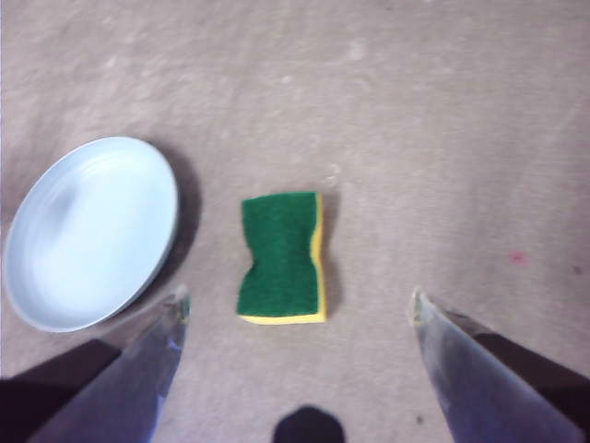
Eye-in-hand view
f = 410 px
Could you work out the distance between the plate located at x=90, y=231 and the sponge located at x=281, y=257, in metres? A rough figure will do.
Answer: 0.23 metres.
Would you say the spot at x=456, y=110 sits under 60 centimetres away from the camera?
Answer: Yes.
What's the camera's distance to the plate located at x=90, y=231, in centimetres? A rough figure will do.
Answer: 43 centimetres.
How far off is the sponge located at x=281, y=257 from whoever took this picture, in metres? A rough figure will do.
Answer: 0.32 metres.
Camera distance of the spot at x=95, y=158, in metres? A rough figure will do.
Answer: 0.45 metres.
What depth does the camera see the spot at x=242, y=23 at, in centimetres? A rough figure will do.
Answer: 48 centimetres.
